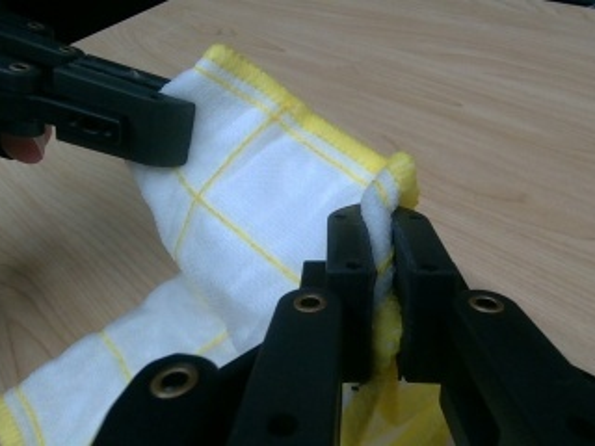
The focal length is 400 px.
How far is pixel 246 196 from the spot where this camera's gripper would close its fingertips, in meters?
0.04

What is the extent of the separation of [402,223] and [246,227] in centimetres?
4.1

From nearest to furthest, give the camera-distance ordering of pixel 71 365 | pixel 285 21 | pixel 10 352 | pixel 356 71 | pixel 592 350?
pixel 592 350
pixel 71 365
pixel 10 352
pixel 356 71
pixel 285 21

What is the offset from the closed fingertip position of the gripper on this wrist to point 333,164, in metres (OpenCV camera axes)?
(-0.009, -0.025, 0.000)

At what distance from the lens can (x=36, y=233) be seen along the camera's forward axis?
10.32 inches

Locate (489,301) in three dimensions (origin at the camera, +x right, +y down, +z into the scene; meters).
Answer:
(0.035, 0.014, 0.069)

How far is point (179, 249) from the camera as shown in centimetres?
12.4

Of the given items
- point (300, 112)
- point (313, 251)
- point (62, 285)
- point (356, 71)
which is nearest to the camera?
point (313, 251)

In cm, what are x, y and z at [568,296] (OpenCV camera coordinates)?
(12.1, 3.3, 16.9)

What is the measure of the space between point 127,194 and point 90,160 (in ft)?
0.19

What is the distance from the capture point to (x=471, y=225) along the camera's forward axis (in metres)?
0.20

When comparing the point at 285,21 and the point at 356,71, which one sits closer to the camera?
the point at 356,71

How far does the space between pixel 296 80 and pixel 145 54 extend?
0.592ft

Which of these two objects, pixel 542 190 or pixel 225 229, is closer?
pixel 225 229

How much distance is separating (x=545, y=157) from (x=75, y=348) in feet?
0.87

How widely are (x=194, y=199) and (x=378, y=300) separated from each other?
6.1cm

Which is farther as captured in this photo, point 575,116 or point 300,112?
point 575,116

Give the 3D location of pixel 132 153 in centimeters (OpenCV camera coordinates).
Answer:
(-4.7, -2.0, 11.9)

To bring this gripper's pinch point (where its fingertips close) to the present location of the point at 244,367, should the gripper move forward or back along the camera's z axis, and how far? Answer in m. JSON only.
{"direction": "back", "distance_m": 0.043}

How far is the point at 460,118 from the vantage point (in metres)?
0.26

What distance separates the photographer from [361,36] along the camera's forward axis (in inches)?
14.46

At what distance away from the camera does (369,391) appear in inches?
3.19

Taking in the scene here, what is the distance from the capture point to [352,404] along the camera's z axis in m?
0.08

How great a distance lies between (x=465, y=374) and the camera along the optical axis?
68 millimetres

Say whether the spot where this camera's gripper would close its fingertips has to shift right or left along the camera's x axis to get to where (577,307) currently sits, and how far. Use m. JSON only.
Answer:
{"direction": "right", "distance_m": 0.103}

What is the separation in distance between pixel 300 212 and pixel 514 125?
20.8 centimetres

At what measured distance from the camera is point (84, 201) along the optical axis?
0.28m
